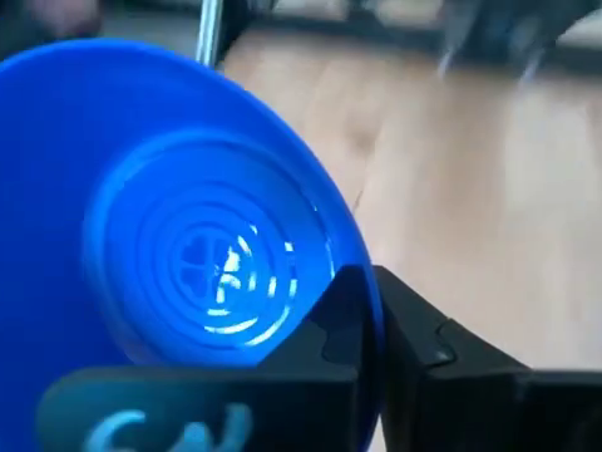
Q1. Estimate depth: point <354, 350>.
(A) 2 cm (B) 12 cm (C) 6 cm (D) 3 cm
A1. C

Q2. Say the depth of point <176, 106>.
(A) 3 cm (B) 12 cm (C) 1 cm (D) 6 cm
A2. B

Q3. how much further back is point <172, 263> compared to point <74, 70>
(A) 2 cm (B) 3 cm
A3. B

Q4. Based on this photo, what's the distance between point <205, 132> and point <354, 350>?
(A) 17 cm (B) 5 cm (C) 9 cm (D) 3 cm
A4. C

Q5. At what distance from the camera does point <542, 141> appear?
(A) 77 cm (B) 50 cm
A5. B

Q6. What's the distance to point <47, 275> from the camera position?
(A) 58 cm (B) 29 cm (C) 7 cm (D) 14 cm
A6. D

